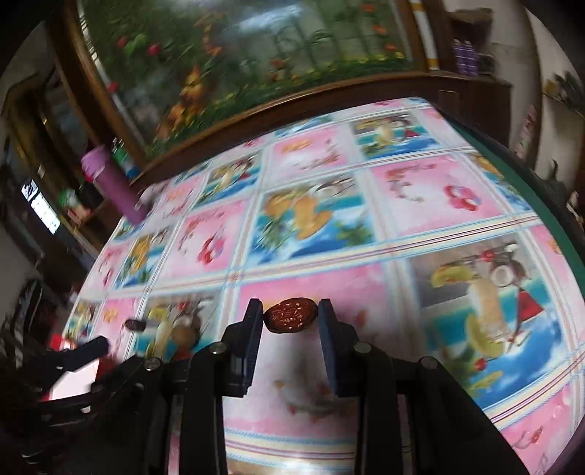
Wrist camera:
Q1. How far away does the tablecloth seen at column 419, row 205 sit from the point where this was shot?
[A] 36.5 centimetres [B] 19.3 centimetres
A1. [B]

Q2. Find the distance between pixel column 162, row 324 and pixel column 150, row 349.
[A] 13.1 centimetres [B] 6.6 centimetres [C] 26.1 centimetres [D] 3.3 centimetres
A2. [D]

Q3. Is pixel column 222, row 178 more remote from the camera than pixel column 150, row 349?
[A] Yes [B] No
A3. [A]

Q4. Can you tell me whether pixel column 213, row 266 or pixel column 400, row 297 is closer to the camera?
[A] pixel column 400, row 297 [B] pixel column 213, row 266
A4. [A]

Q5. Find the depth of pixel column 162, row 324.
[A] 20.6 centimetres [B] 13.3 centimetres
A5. [A]

